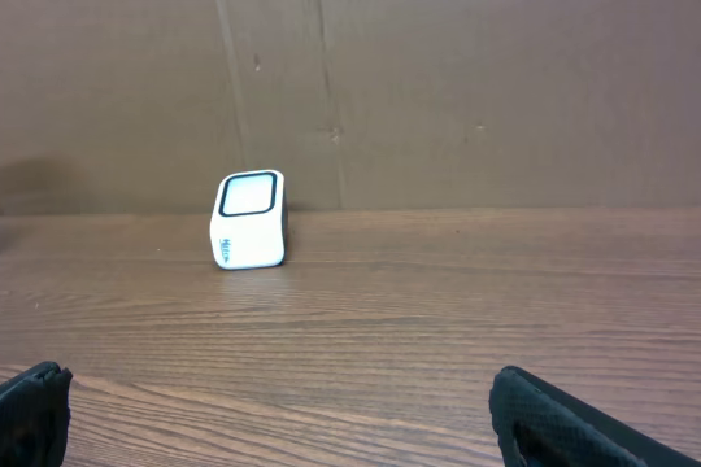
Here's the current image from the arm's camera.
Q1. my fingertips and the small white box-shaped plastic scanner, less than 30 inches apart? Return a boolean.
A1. True

